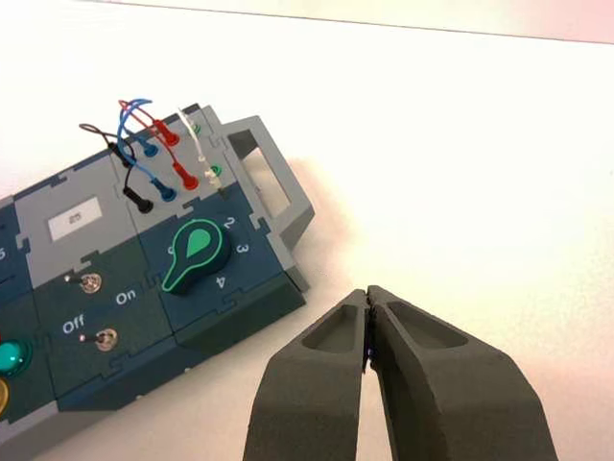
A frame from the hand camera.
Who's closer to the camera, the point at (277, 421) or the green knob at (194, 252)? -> In this photo, of the point at (277, 421) and the green knob at (194, 252), the one closer to the camera is the point at (277, 421).
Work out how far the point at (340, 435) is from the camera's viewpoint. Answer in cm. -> The point at (340, 435) sits 6.9 centimeters from the camera.
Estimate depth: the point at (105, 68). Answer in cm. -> The camera is separated from the point at (105, 68) by 59.6 centimeters.
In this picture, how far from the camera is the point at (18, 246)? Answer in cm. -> From the viewpoint of this photo, the point at (18, 246) is 39.1 centimeters away.
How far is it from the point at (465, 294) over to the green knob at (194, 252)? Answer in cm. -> The distance from the point at (465, 294) to the green knob at (194, 252) is 25.0 centimeters.
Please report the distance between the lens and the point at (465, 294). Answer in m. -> The point at (465, 294) lies at roughly 0.378 meters from the camera.
